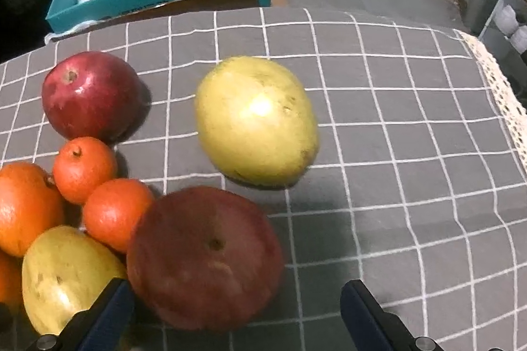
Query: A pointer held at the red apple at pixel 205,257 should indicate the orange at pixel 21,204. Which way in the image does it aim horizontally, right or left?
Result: Left
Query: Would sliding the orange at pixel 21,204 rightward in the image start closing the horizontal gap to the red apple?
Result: Yes
